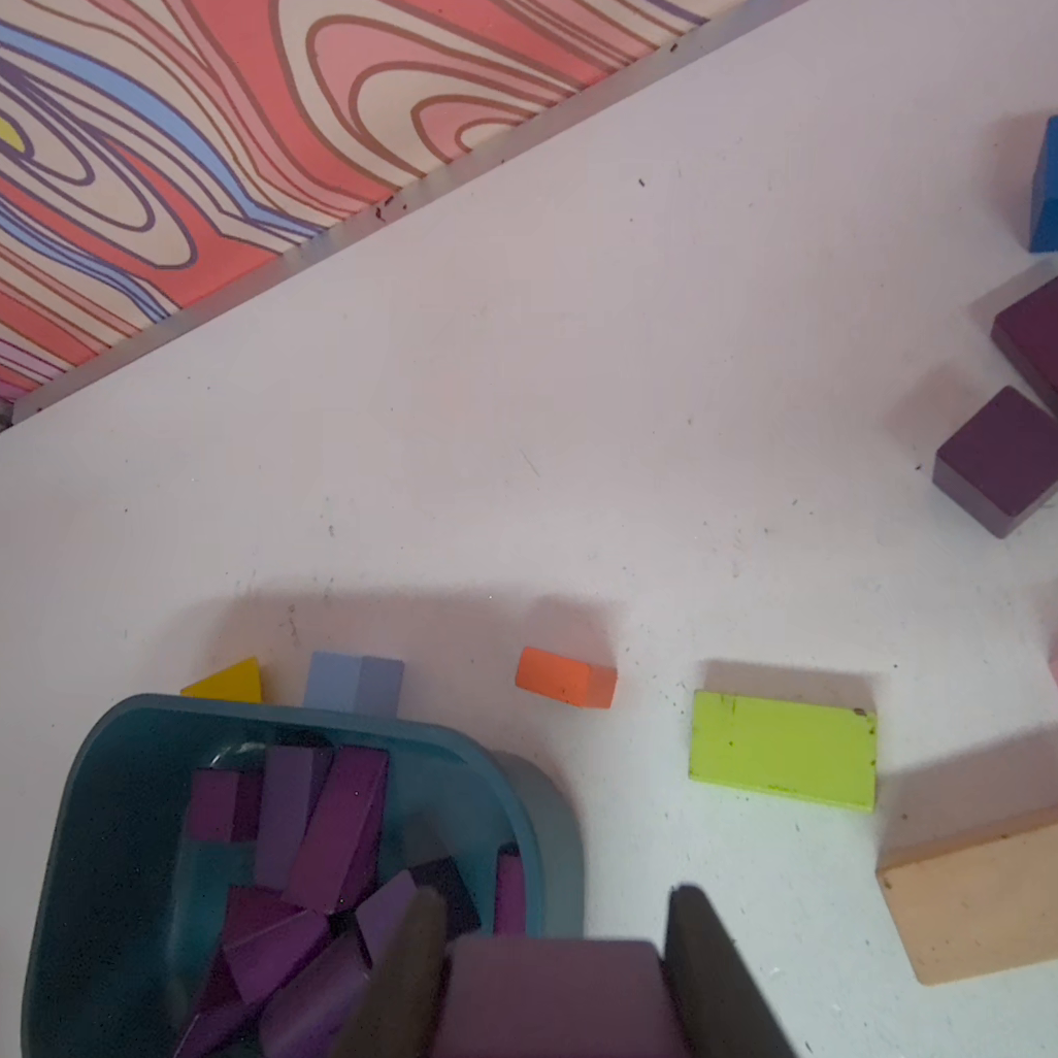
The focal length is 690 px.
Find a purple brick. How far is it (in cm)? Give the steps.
Pixel: (562, 1021)
Edges: (430, 1044), (688, 1044)
Apparent size = 688 - 430 = 258 px
Physical size ≈ 2.7 cm
Depth = focal length × physical size / apparent size = 690 × 2.7 / 258 = 7.2 cm
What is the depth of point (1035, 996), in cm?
20.6
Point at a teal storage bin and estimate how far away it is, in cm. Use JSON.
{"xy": [69, 827], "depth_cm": 31.7}
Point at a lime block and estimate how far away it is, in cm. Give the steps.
Pixel: (784, 750)
Edges: (691, 740), (876, 763)
Apparent size = √((876 - 691)² + (763 - 740)²) = 186 px
Physical size ≈ 6.0 cm
Depth = focal length × physical size / apparent size = 690 × 6.0 / 186 = 22.3 cm
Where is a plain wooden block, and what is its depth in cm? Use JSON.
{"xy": [1016, 892], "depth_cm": 19.1}
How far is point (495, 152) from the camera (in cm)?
40.5
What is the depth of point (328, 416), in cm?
39.3
